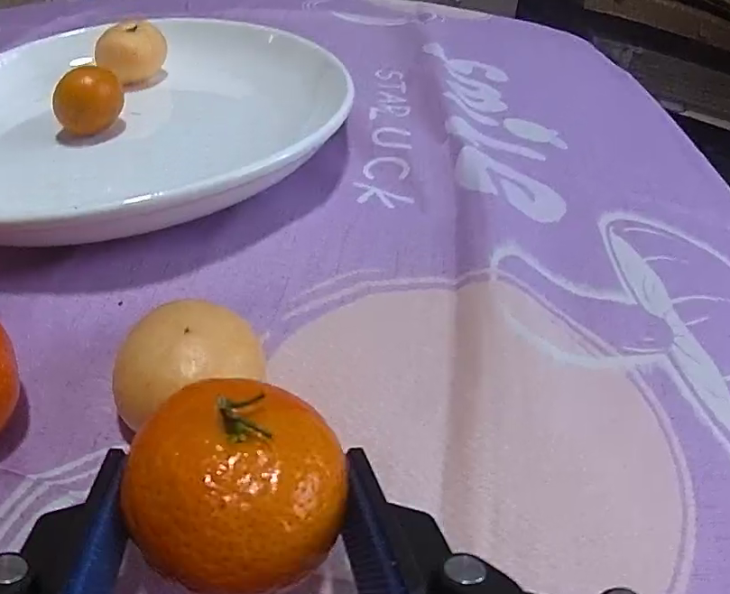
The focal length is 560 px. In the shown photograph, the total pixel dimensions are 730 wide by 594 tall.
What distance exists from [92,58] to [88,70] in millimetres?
100

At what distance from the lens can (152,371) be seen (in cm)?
13.5

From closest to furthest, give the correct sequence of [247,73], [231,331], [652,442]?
1. [231,331]
2. [652,442]
3. [247,73]

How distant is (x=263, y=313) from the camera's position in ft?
0.629

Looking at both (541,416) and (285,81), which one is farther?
(285,81)

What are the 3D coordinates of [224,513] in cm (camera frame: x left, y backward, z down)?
(2.3, -8.8, 3.7)

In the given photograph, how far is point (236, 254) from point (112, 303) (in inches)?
2.09

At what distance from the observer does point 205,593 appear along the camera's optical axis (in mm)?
90

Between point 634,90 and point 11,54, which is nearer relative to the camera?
point 11,54

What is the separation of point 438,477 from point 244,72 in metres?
0.274

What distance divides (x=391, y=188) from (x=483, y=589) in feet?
0.698

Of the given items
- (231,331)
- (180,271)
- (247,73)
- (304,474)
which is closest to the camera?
(304,474)

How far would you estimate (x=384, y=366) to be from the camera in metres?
0.181

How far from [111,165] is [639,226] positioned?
10.90 inches

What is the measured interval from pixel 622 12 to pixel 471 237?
1.173m

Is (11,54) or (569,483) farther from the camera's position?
(11,54)

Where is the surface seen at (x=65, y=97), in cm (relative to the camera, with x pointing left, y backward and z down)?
(15.0, -24.5, -10.8)

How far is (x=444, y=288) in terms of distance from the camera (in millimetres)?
214

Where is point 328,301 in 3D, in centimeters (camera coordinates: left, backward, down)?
(1.3, -20.1, 0.1)

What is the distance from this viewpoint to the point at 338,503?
102mm

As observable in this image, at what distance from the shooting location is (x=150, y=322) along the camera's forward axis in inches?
5.74

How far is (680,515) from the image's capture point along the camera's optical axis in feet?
0.503

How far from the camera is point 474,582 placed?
0.246 ft
